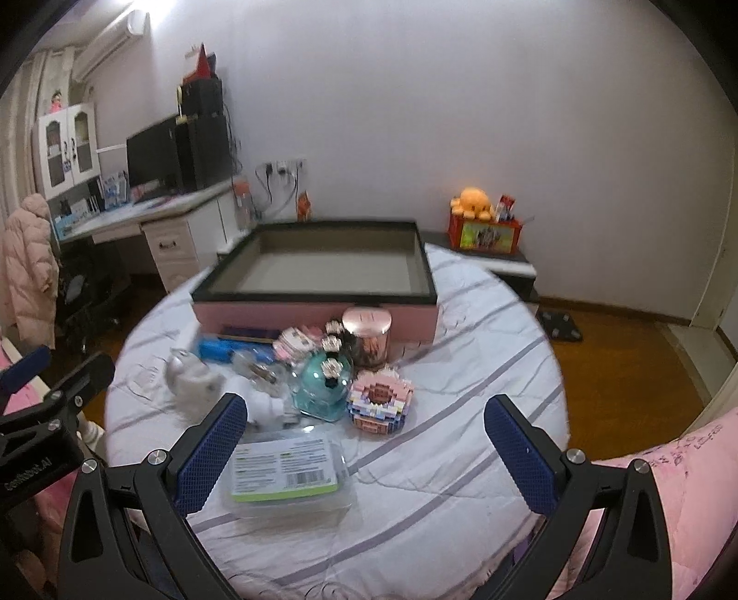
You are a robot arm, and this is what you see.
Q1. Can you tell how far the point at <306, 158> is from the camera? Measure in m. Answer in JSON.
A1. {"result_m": 1.269}

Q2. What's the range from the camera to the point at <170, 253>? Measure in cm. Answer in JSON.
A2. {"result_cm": 106.2}

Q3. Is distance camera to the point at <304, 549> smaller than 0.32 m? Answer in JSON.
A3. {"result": true}

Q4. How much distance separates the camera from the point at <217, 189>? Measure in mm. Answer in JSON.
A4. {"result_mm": 1128}

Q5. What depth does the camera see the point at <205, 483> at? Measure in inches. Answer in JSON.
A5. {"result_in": 2.7}

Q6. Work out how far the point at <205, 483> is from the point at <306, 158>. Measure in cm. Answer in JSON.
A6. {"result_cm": 149.4}

